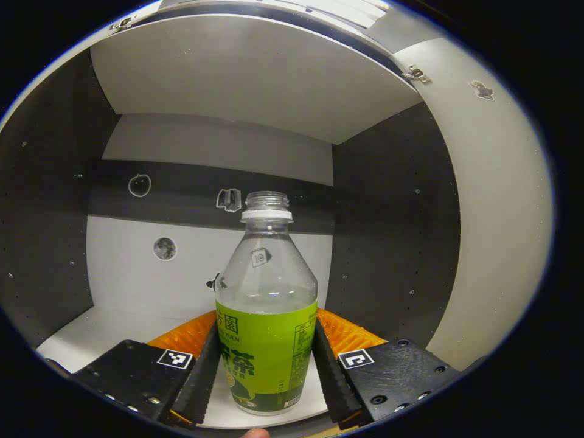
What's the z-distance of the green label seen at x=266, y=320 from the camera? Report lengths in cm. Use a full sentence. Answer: Relative to the camera, the green label seen at x=266, y=320 sits at a depth of 8.4 centimeters.
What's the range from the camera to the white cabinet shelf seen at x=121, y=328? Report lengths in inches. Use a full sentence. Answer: In camera coordinates, the white cabinet shelf seen at x=121, y=328 has a depth of 7.5 inches.
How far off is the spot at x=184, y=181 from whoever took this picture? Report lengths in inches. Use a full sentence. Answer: Along the camera's viewing axis, the spot at x=184, y=181 is 10.3 inches out.
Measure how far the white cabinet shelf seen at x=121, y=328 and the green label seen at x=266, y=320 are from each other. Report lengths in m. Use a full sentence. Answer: From the white cabinet shelf seen at x=121, y=328 to the green label seen at x=266, y=320 it is 0.351 meters.
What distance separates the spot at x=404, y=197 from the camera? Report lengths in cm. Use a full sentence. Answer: The depth of the spot at x=404, y=197 is 24.6 centimeters.
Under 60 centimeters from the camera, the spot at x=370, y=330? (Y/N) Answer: Y
